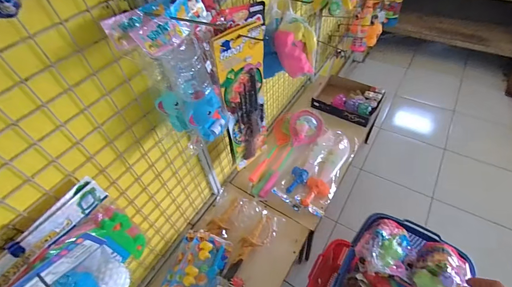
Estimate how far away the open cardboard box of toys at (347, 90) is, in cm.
138.3
